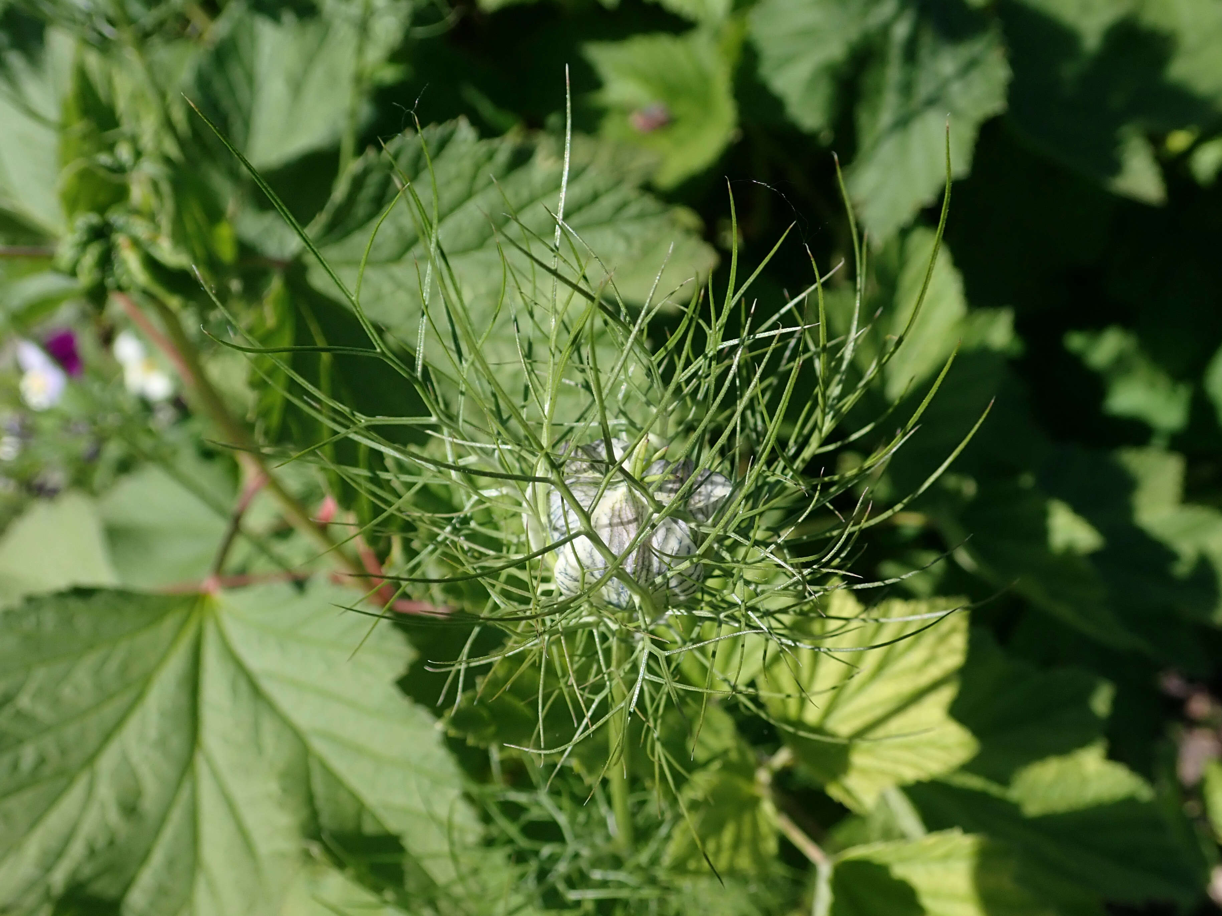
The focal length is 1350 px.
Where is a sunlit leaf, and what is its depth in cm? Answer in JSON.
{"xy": [873, 697], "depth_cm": 21.0}
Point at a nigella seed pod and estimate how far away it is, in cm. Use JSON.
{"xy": [631, 525], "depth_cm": 15.7}
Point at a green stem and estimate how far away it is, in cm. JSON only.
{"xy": [232, 425], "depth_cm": 24.3}
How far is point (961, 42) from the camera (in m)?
0.29
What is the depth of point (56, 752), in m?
0.23
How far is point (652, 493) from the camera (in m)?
0.16
